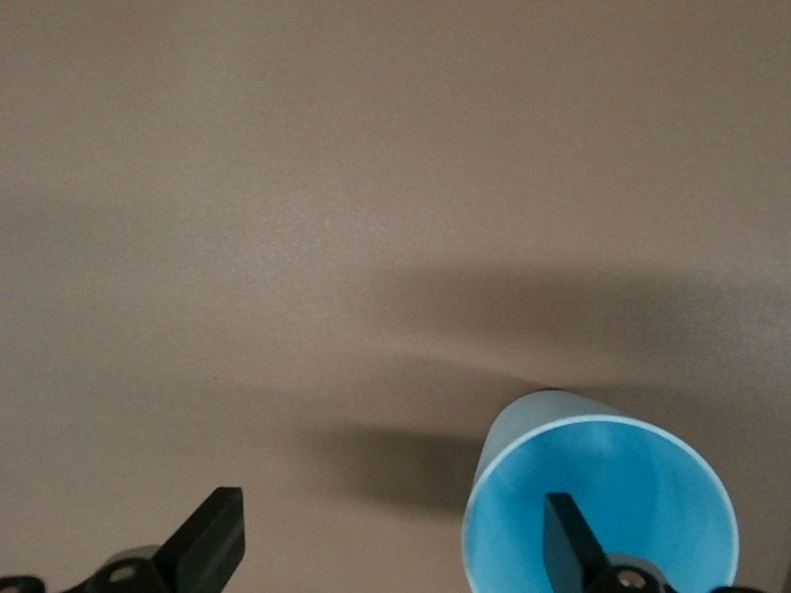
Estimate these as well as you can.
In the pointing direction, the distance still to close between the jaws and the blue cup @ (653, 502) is 27 mm.
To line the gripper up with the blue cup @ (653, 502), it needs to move 96 mm right.
